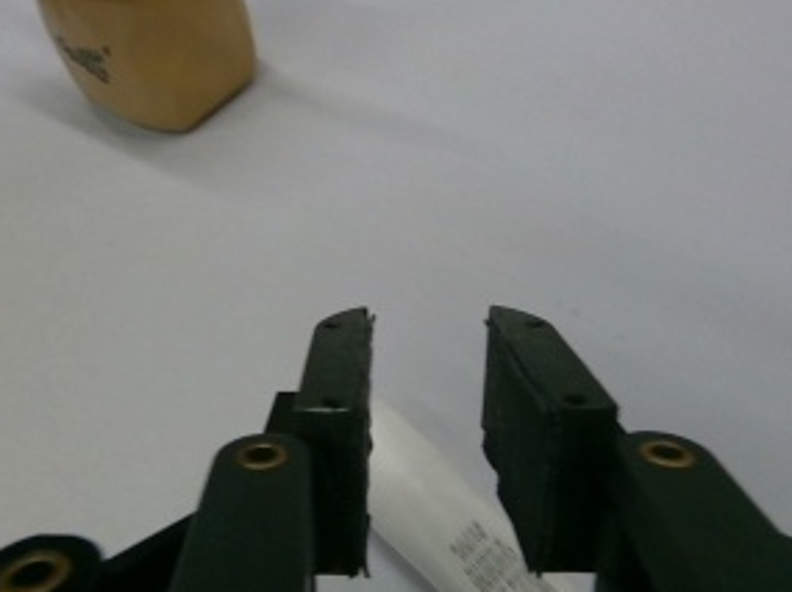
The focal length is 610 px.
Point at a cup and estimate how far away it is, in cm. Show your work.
Pixel: (154, 54)
Edges: (62, 58), (254, 58)
Size in pixels = 254 - 62 = 192 px
Actual size ≈ 7.4 cm
Depth = focal length × actual size / size in pixels = 610 × 7.4 / 192 = 23.5 cm
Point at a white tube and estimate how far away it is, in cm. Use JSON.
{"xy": [443, 518], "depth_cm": 13.1}
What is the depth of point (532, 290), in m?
0.190
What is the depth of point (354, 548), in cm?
7.7
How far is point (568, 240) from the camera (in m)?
0.200
